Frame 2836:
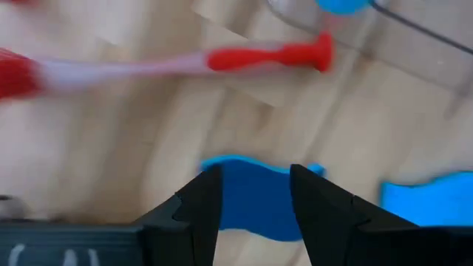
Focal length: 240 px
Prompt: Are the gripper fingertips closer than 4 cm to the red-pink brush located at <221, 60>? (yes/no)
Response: No

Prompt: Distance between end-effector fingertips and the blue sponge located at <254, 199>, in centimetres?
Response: 11.1 cm

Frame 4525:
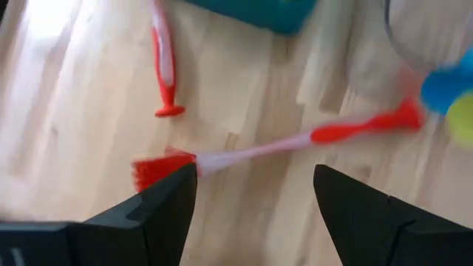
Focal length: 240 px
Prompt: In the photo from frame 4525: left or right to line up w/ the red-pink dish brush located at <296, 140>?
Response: Right

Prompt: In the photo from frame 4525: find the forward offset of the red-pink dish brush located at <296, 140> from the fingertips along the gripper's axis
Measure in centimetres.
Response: 12.5 cm

